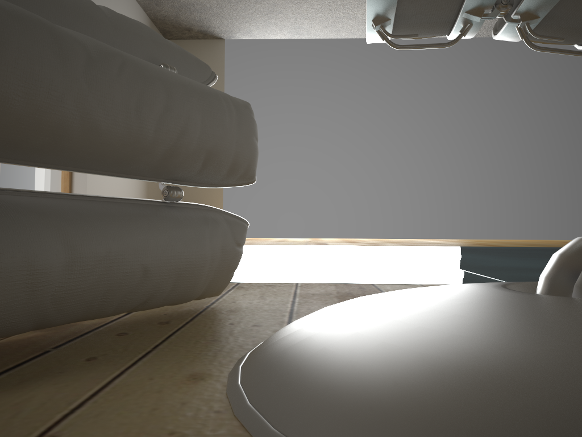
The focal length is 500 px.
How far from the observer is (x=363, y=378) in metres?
0.27

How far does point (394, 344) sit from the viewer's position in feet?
0.97

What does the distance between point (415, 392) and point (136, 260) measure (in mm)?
356

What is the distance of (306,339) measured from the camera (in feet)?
1.16

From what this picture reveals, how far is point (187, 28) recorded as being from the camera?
232 inches

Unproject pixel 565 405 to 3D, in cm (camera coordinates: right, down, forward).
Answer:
(12, 9, 21)

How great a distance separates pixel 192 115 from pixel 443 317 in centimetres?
36

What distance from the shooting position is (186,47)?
6.25 metres

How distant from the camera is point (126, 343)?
49cm

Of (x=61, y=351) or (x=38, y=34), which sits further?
(x=61, y=351)

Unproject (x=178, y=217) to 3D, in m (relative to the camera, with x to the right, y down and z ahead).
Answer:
(-0.14, 0.02, 0.62)

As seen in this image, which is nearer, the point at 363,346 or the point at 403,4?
the point at 363,346

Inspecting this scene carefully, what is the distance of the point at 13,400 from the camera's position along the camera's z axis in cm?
33

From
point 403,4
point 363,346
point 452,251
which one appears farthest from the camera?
point 452,251

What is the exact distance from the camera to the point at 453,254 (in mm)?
2286

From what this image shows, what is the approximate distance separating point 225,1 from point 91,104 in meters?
5.19

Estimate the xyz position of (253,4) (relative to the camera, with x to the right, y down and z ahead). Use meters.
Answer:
(-0.39, -2.07, 5.26)

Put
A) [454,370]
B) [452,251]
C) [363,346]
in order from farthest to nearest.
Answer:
[452,251]
[363,346]
[454,370]

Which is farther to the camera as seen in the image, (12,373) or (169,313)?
(169,313)

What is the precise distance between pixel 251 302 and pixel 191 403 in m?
0.45

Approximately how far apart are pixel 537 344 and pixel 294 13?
564cm

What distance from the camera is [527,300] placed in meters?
0.35

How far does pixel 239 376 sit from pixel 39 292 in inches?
7.6
